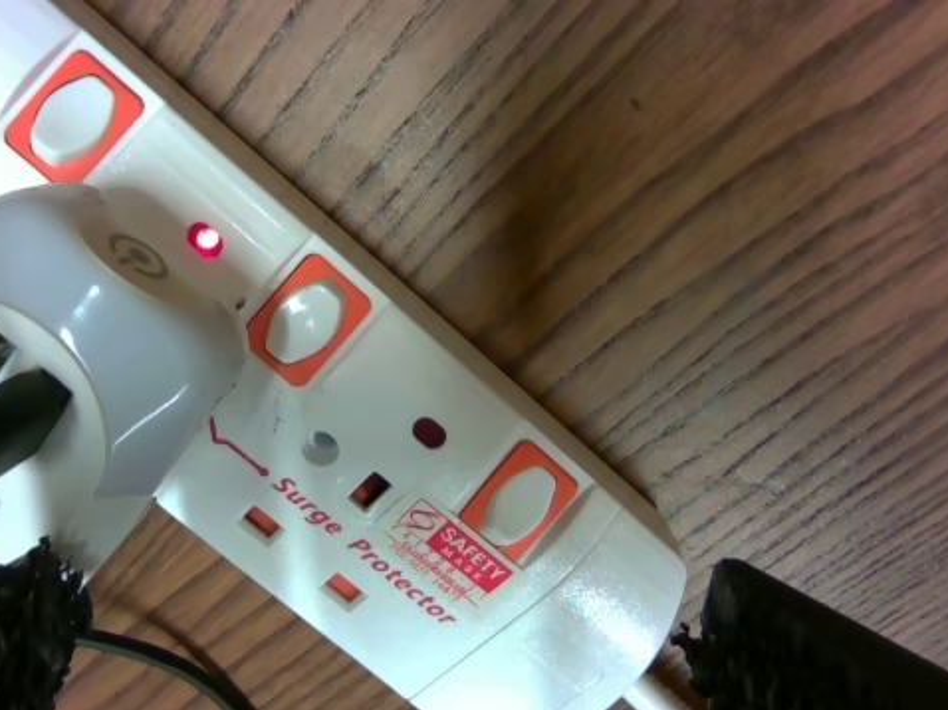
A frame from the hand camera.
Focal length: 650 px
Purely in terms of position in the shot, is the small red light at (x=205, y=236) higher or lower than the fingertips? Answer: Higher.
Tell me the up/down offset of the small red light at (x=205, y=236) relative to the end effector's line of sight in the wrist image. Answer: Up 4 cm.
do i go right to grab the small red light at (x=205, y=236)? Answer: No.
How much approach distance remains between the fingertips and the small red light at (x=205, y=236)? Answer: About 4 cm.
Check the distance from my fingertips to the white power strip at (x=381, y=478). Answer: About 3 cm.
